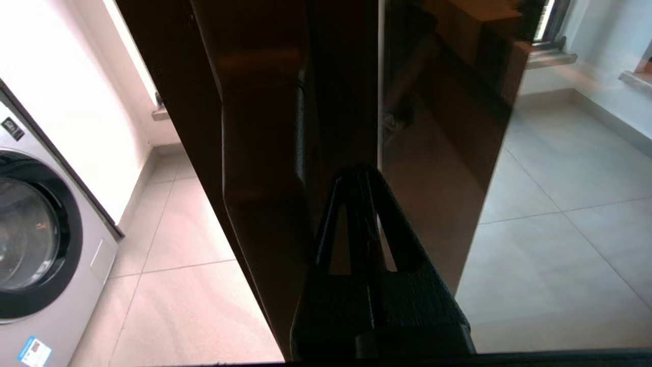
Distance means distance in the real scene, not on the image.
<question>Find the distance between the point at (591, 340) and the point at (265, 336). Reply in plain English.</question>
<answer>~103.1 cm</answer>
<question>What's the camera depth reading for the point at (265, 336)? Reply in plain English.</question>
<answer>It's 109.7 cm away.</answer>
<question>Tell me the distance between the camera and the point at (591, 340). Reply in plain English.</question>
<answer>Its depth is about 101.8 cm.</answer>
